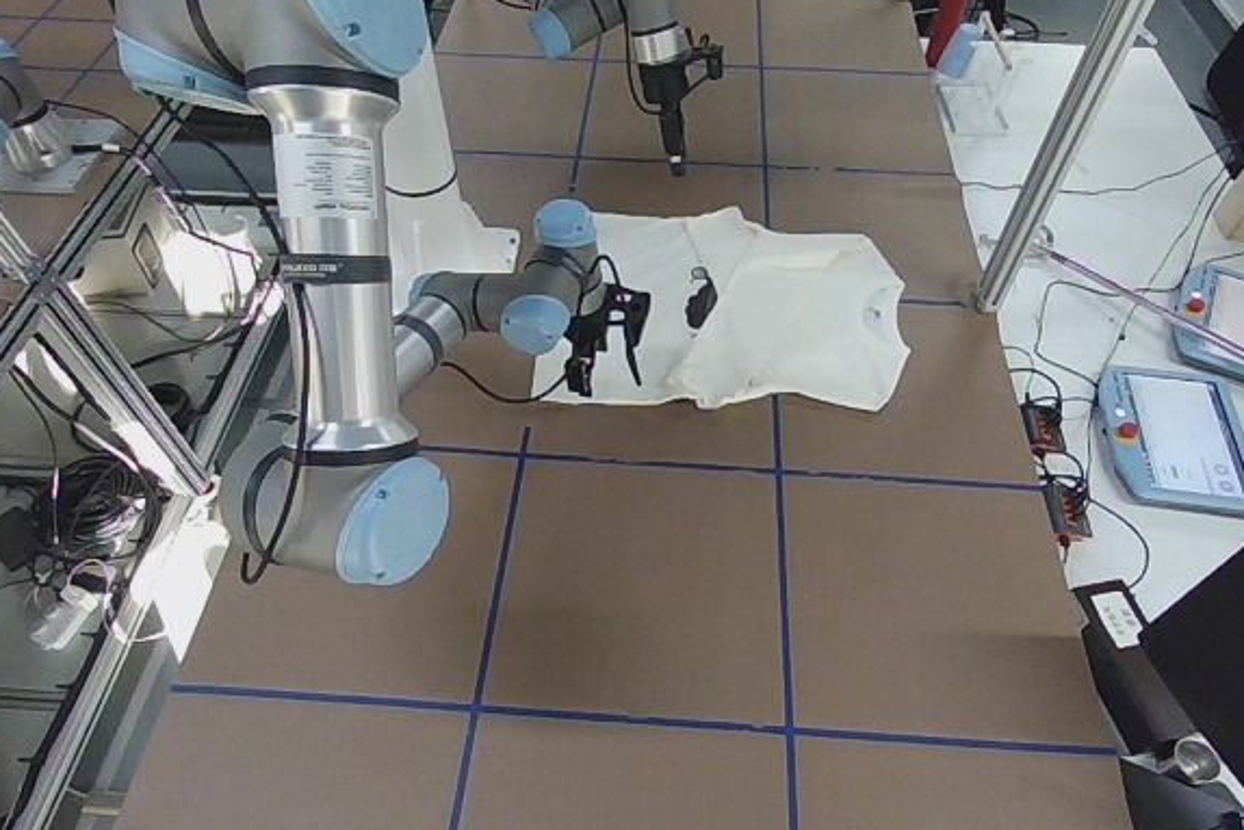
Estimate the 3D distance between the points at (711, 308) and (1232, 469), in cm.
90.2
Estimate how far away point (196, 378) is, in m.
2.296
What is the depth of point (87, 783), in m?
1.773
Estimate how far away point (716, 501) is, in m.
1.199
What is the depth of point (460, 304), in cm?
99.9
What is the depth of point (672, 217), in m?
1.582
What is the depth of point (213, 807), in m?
0.952
